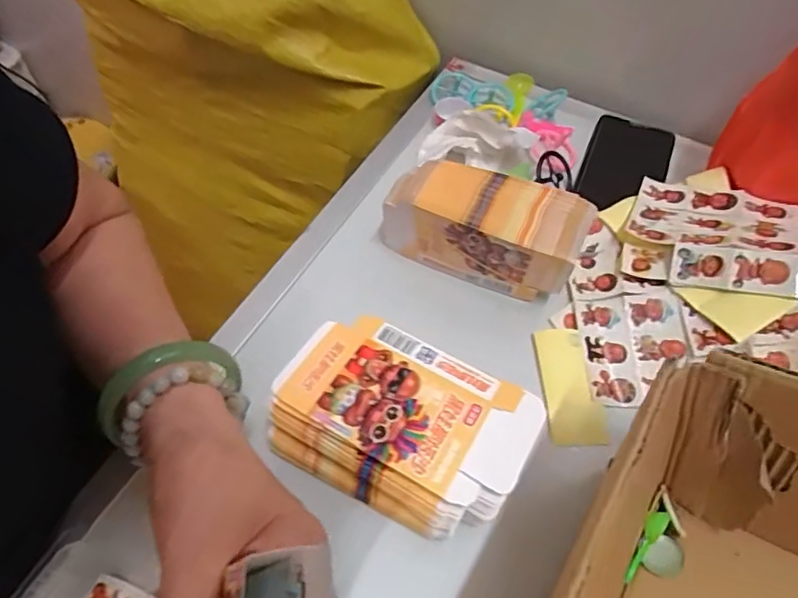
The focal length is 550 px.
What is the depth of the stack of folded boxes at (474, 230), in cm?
42.8
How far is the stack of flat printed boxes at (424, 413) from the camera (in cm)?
35.0
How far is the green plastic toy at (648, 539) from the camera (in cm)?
32.6
